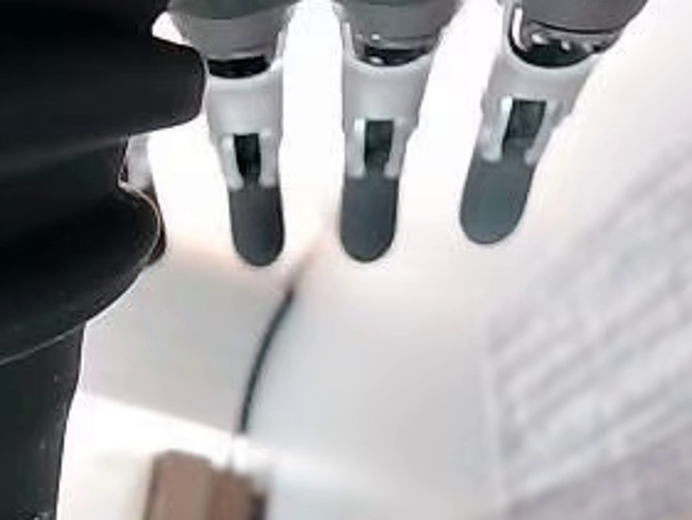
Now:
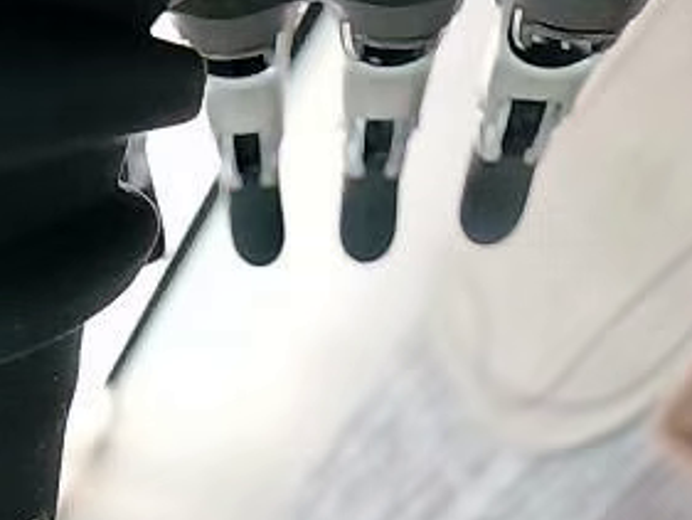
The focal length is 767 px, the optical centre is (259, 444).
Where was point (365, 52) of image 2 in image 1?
on the gripper
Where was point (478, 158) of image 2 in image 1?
on the gripper
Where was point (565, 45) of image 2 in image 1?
on the gripper
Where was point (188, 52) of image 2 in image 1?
on the gripper
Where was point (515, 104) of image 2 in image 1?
on the gripper
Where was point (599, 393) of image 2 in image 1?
out of view
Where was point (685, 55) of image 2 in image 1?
out of view
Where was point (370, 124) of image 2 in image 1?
on the gripper
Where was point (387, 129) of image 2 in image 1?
on the gripper
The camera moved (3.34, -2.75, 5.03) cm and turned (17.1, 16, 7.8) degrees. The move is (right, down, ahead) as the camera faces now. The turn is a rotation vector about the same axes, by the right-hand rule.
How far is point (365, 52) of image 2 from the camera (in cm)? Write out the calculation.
Same point in image 1: it moves with the camera, so can't triangulate
Estimated depth ≈ 13.5 cm
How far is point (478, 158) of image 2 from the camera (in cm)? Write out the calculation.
Same point in image 1: it moves with the camera, so can't triangulate
Estimated depth ≈ 16.8 cm
